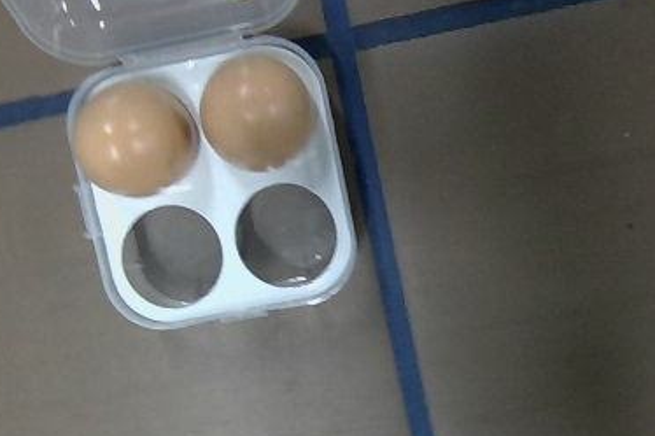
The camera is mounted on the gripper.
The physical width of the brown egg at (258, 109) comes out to 39 millimetres.
